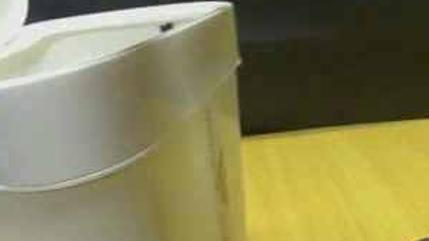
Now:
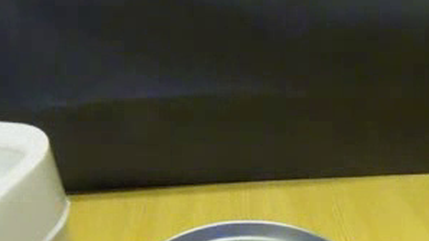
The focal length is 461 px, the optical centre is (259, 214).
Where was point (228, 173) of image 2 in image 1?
[296, 117]
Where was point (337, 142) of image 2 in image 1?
[388, 84]
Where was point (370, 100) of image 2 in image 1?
[413, 45]
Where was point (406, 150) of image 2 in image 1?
out of view
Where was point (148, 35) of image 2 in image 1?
out of view
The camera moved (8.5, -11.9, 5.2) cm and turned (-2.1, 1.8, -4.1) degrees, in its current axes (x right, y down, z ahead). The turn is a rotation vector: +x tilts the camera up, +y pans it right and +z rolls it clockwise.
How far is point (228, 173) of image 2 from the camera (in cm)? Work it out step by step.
Same point in image 1: (296, 117)
Lens distortion: too large to triangulate
Depth ≈ 59.4 cm
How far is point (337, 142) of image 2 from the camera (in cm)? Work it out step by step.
Same point in image 1: (388, 84)
Lens distortion: too large to triangulate
Depth ≈ 57.8 cm
